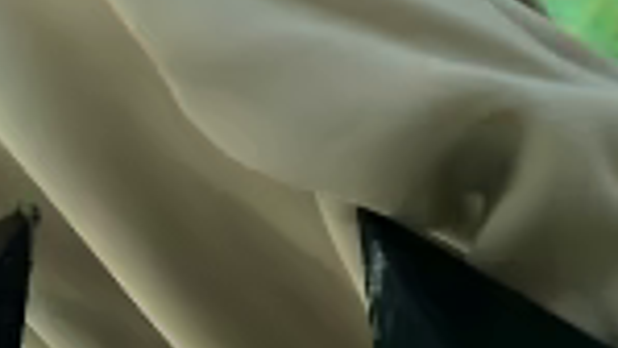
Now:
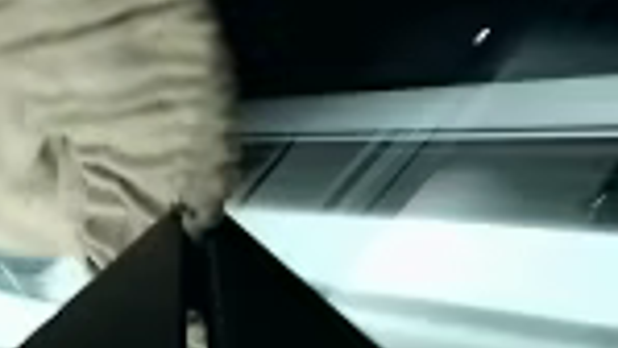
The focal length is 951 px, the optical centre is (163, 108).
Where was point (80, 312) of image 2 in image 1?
on the gripper
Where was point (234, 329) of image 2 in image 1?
on the gripper
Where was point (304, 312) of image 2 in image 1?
on the gripper
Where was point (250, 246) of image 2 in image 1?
on the gripper
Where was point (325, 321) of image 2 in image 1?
on the gripper
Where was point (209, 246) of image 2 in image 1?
on the gripper
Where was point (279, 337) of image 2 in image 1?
on the gripper
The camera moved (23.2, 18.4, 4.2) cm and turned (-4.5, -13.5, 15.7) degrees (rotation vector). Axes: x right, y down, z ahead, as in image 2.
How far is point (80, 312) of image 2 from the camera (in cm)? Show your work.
Match in image 1: it moves with the camera, so can't triangulate
Depth: about 12.3 cm
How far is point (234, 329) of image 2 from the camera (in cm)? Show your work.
Match in image 1: it moves with the camera, so can't triangulate
Depth: about 12.1 cm
